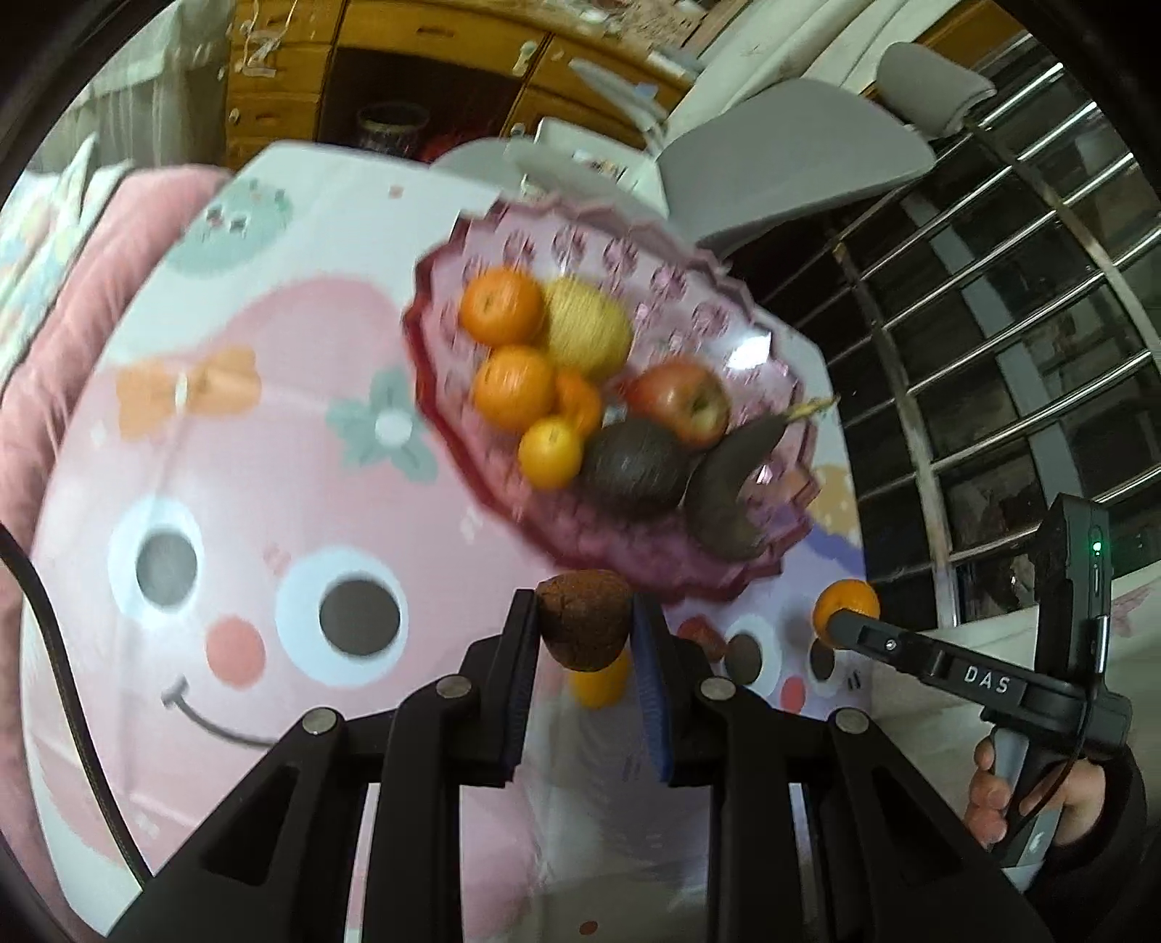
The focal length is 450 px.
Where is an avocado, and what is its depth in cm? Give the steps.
Location: (635, 473)
Edge pixels: (585, 453), (686, 482)
Size in the image = √((686 − 585)² + (482 − 453)²) = 105 px
Real size ≈ 5.1 cm
Distance = focal length × real size ÷ size in the image = 450 × 5.1 ÷ 105 = 21.9 cm
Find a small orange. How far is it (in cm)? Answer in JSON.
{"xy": [501, 306], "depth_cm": 20.2}
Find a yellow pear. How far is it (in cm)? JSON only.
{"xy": [586, 335], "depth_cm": 23.0}
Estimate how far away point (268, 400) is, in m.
0.202
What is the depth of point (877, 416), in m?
0.518
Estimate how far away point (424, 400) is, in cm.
16.8
